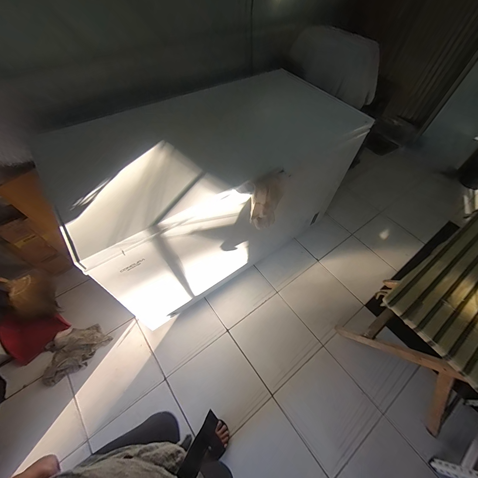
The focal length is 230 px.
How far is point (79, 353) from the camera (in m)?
1.210
